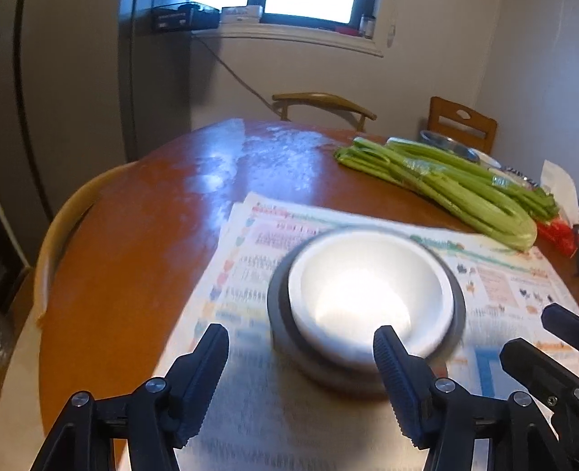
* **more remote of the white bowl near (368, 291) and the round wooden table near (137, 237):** round wooden table
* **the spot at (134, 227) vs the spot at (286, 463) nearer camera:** spot at (286, 463)
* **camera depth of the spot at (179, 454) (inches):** 5
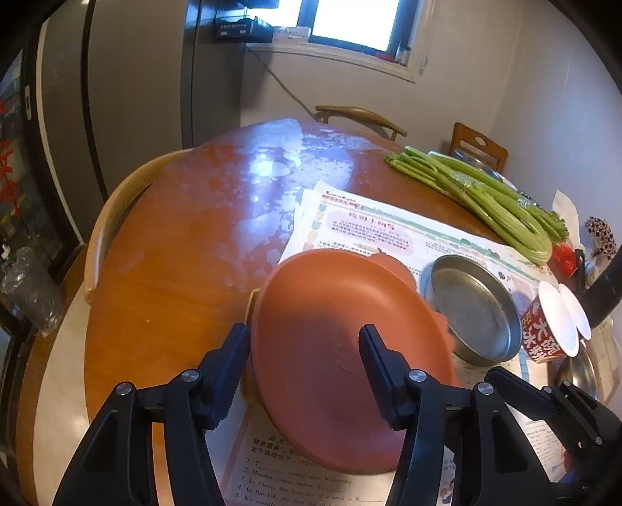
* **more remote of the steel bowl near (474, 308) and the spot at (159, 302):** steel bowl near (474, 308)
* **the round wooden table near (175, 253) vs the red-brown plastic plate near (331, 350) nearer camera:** red-brown plastic plate
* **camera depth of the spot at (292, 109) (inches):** 44
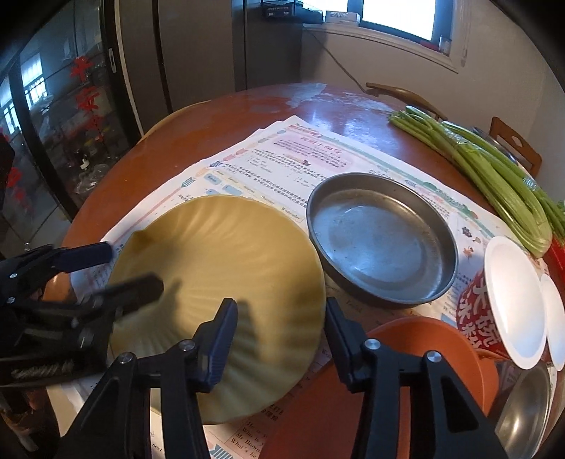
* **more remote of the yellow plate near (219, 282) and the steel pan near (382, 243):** steel pan
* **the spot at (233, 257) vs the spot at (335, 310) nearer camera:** spot at (335, 310)
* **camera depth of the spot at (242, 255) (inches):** 6
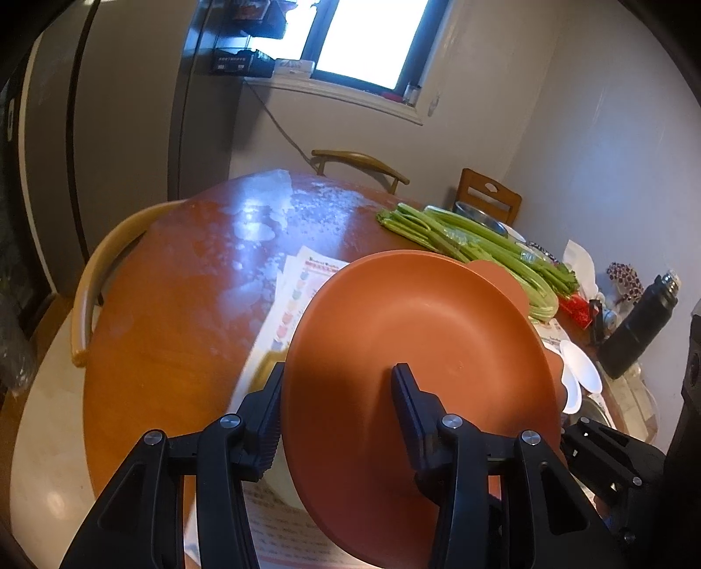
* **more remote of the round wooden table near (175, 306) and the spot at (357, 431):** round wooden table near (175, 306)
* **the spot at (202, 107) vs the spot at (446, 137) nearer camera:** spot at (202, 107)
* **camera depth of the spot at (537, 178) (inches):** 42
